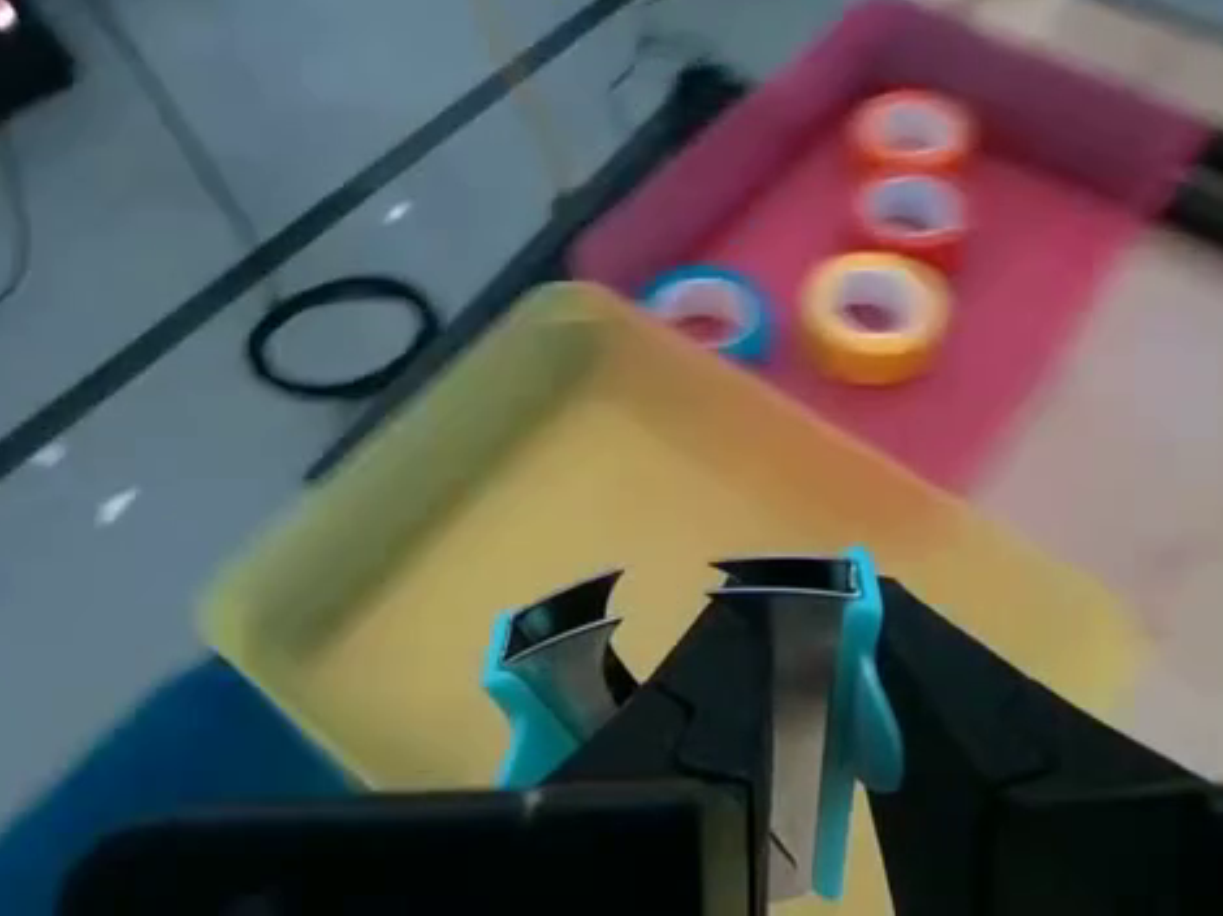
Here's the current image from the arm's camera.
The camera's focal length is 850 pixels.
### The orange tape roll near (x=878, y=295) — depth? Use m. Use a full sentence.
The z-distance from the camera to the orange tape roll near (x=878, y=295) is 0.395 metres.

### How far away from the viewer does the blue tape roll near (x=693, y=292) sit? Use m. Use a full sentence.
The blue tape roll near (x=693, y=292) lies at roughly 0.405 metres from the camera.

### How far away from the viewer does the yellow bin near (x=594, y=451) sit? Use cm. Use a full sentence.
The range from the camera to the yellow bin near (x=594, y=451) is 37.9 centimetres.

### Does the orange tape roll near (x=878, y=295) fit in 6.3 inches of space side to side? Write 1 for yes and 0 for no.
1

